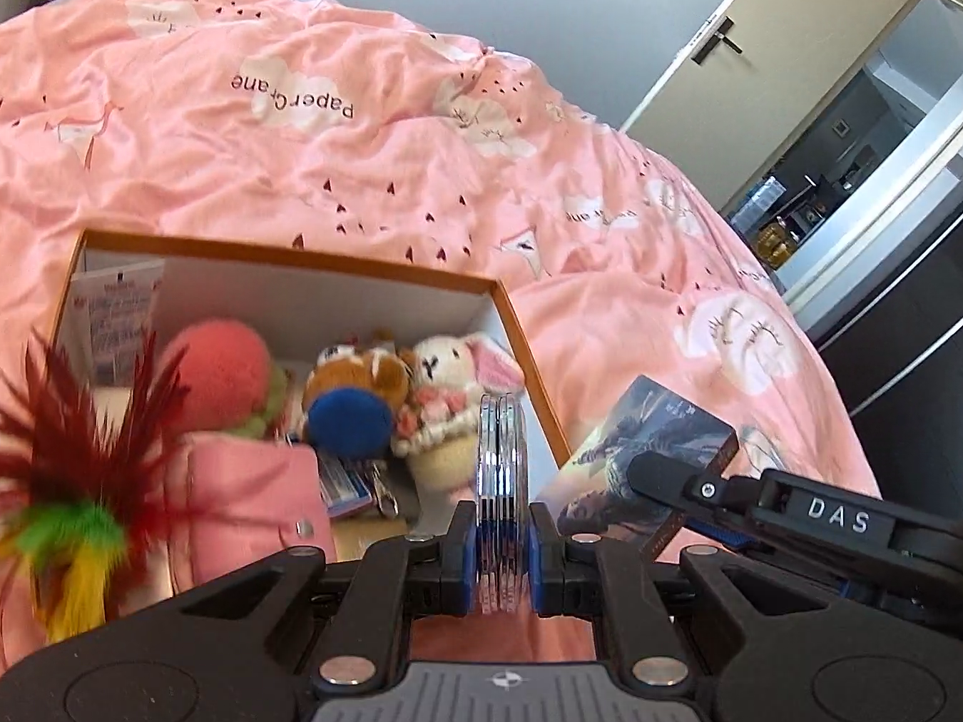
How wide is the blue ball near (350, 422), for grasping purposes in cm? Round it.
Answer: Something like 5 centimetres.
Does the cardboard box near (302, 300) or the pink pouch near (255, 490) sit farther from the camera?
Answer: The cardboard box is further away.
